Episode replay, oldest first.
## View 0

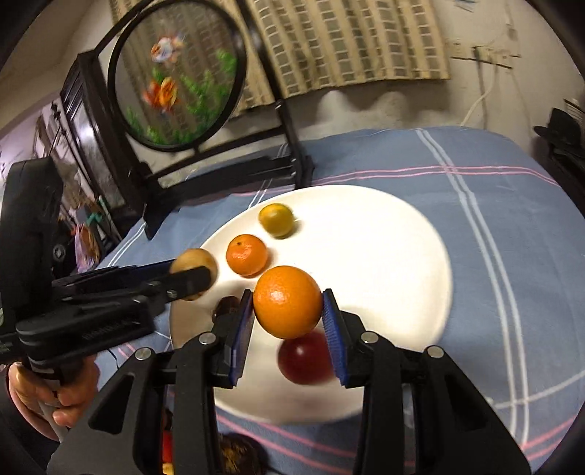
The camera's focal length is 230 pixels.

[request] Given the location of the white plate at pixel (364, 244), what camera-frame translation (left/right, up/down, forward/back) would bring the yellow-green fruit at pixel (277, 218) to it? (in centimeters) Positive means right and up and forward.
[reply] [8.7, -2.8, -3.7]
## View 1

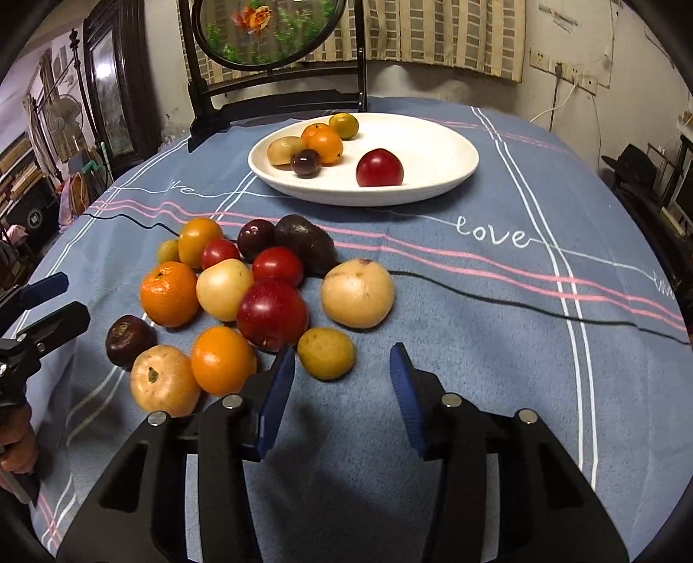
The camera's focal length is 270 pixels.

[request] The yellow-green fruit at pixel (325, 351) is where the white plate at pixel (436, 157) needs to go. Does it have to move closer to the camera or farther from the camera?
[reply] closer
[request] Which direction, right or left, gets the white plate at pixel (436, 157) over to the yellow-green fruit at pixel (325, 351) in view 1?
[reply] left
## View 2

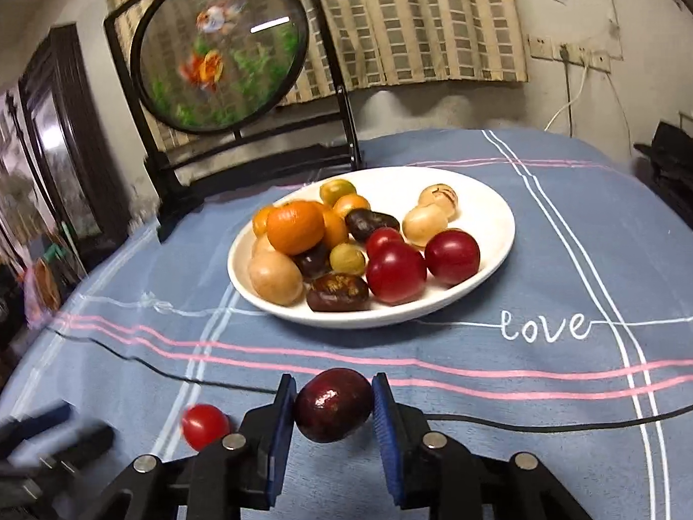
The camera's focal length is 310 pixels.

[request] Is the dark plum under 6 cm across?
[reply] Yes.
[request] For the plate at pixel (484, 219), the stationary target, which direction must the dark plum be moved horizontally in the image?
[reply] right
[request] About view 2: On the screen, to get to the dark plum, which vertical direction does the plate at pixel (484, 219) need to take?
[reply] down
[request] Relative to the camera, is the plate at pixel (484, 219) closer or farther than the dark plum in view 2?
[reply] farther
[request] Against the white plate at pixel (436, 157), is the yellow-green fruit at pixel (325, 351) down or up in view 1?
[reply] down
